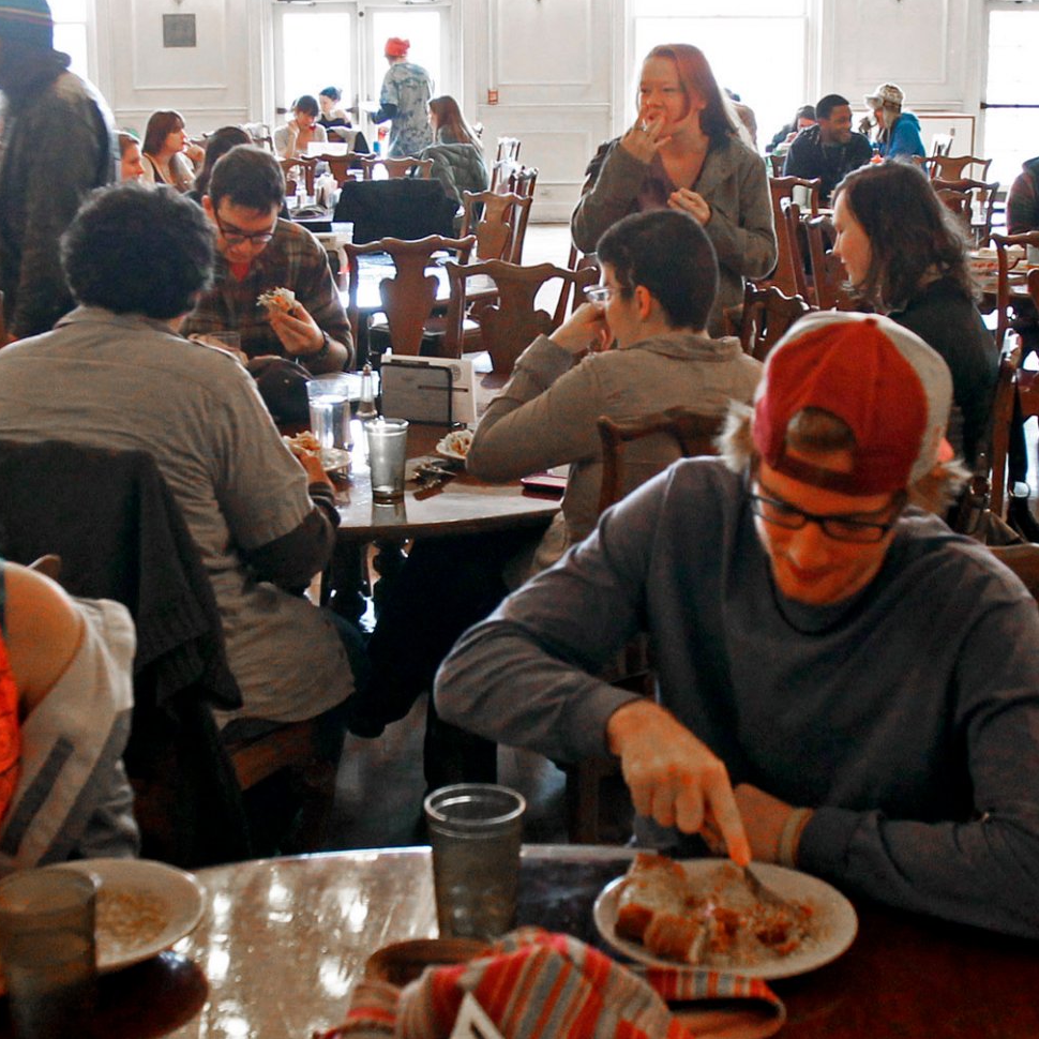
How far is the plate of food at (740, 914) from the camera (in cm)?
128.3
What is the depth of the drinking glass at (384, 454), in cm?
299.8
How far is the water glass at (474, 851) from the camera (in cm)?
124.1
